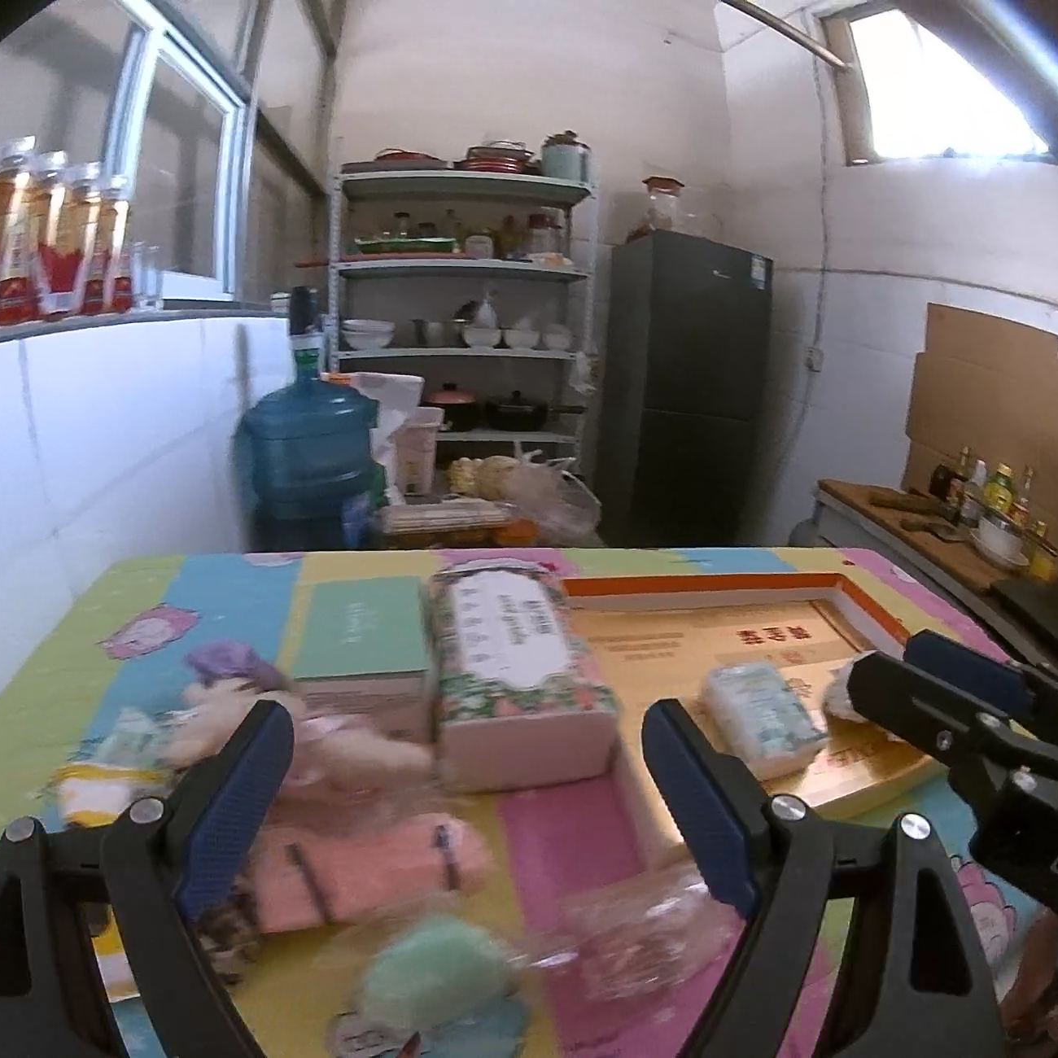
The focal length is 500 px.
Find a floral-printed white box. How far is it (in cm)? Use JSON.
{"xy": [527, 710], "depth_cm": 21.3}
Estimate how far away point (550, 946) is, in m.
0.133
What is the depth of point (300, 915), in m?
0.147
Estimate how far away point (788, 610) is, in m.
0.383
